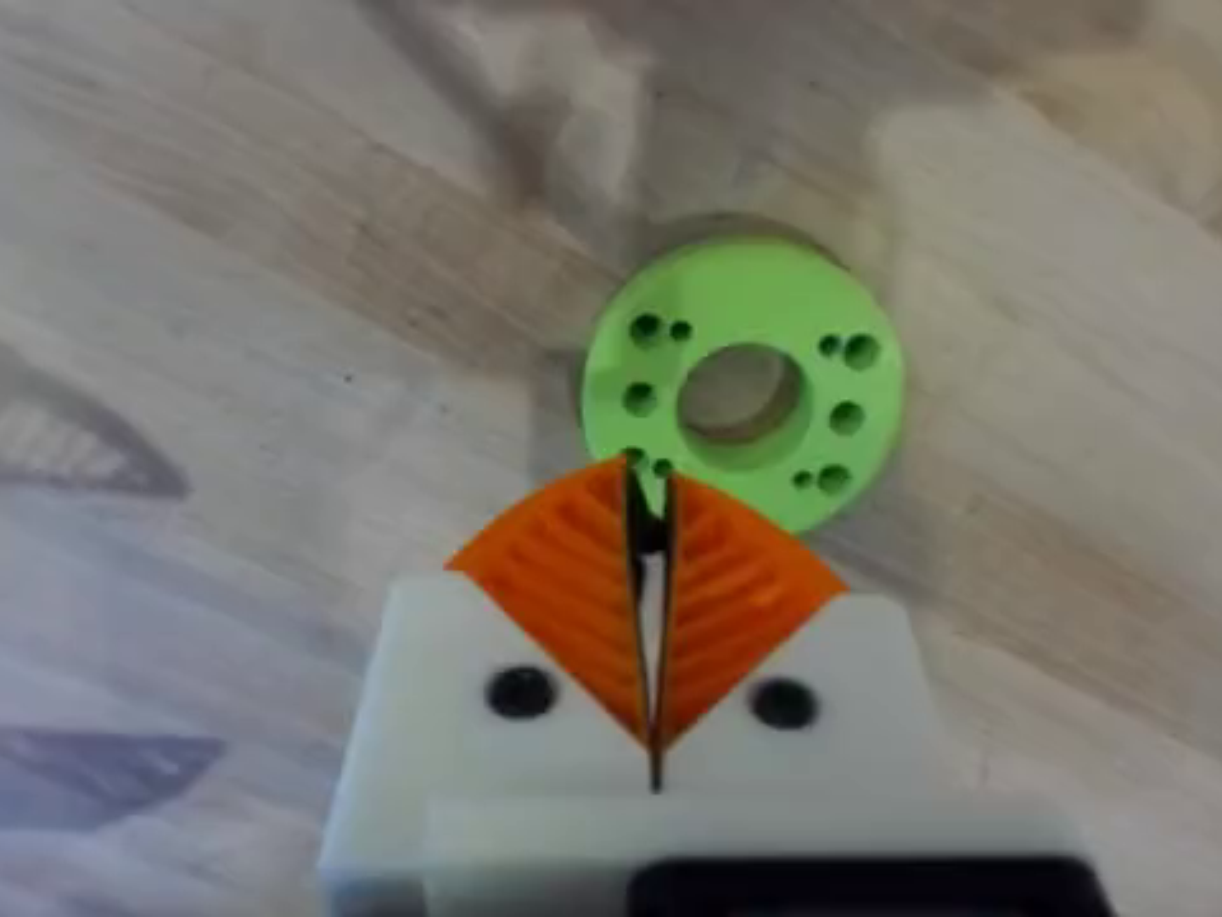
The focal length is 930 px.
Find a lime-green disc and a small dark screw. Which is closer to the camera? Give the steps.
Lime-green disc: at (737, 291), depth ≈ 23.6 cm
Small dark screw: at (520, 691), depth ≈ 14.3 cm
Comparison: 14.3 < 23.6
Answer: small dark screw
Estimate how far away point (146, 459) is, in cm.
27.1
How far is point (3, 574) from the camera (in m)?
0.286
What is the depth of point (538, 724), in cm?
13.6
